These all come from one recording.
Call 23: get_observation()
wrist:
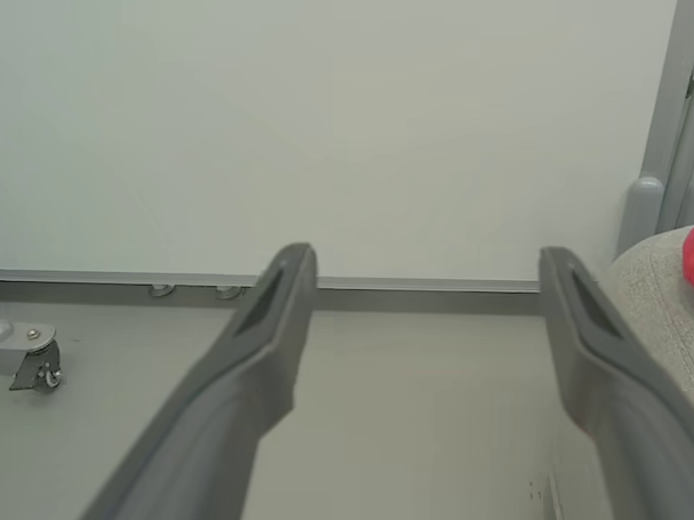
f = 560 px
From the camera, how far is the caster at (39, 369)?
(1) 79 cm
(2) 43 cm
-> 1
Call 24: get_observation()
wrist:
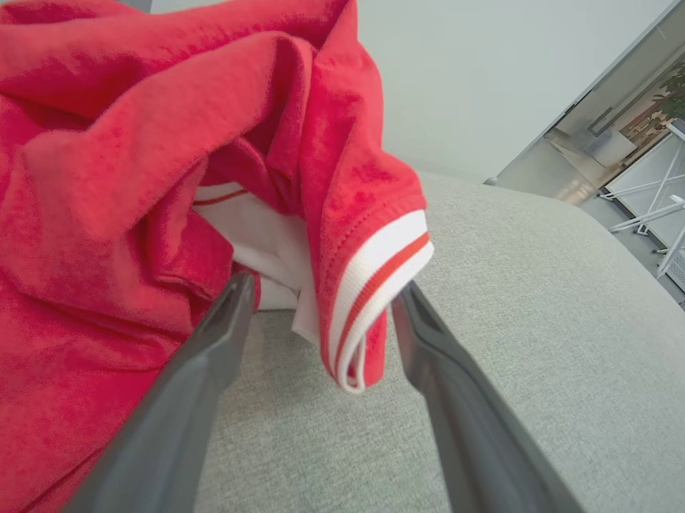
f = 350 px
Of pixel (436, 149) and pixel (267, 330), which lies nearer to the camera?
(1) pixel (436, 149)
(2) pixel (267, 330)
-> 2
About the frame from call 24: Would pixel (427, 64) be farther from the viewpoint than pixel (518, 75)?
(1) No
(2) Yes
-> 1
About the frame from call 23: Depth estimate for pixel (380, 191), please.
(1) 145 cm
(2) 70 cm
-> 2
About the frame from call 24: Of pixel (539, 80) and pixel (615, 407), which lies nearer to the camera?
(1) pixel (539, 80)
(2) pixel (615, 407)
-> 2
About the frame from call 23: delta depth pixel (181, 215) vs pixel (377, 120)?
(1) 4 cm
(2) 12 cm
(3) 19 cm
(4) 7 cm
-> 2
